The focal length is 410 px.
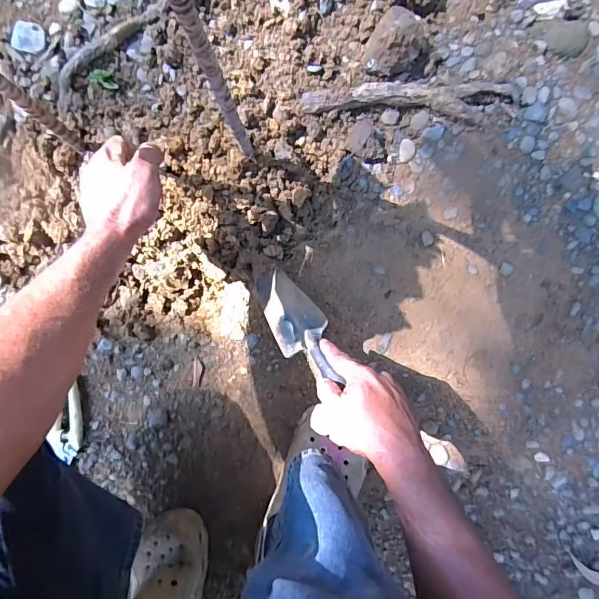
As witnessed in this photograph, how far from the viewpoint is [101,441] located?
0.582 m

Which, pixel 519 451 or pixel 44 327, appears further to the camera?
pixel 519 451

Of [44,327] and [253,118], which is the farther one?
[253,118]

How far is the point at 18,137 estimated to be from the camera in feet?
1.771

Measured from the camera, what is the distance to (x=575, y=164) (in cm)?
54.2

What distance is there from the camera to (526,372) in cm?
56.5

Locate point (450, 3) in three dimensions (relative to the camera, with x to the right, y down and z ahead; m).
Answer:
(0.191, -0.375, 0.524)

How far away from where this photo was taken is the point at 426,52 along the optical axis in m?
0.524

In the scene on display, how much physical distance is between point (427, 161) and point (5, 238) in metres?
0.583

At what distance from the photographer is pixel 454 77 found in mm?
529

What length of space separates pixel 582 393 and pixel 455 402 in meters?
0.167

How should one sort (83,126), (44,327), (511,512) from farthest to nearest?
(511,512) → (83,126) → (44,327)

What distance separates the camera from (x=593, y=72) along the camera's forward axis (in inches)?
20.81

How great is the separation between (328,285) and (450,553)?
0.341 meters

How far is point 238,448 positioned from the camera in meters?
0.586

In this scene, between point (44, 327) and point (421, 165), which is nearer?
point (44, 327)

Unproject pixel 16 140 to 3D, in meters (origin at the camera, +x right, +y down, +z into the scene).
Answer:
(-0.373, -0.210, 0.545)

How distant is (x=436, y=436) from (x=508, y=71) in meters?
0.489

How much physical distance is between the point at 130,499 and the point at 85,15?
2.137ft

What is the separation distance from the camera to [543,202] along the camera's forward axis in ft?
1.806

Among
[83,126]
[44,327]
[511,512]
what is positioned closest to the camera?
[44,327]

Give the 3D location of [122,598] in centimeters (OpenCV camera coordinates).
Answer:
(-20.5, 34.6, 47.9)

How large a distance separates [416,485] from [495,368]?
11.18 inches
